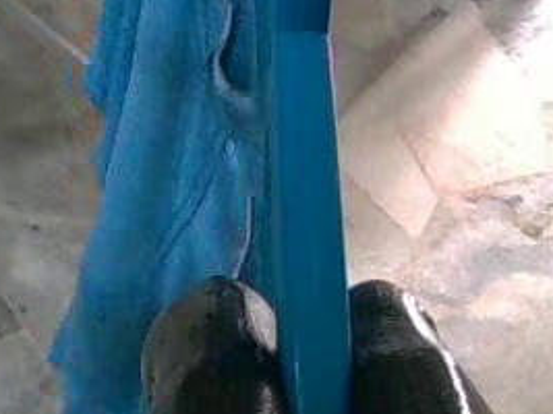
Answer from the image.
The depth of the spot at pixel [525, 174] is 42 inches.
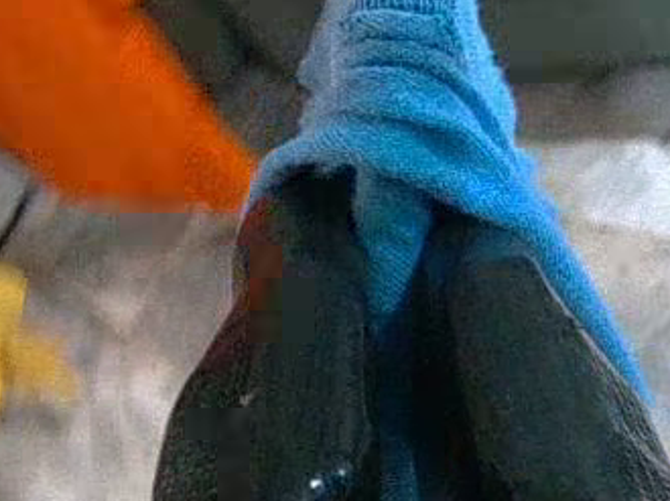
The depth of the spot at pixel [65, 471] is 42 inches.
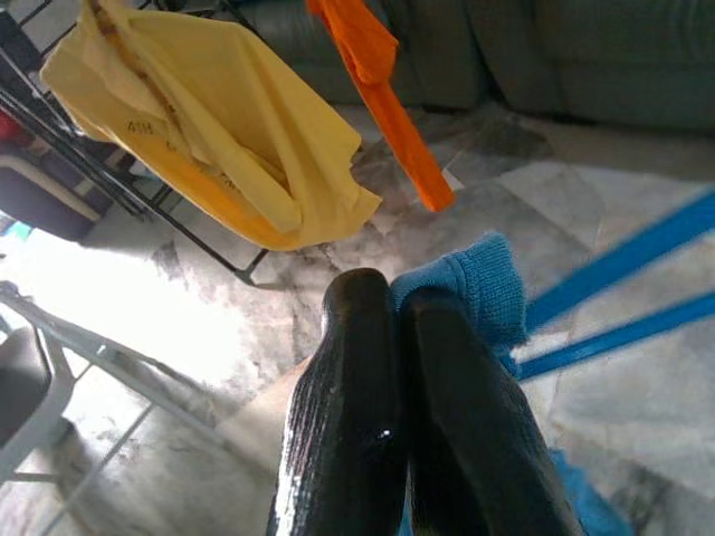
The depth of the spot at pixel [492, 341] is 4 inches.
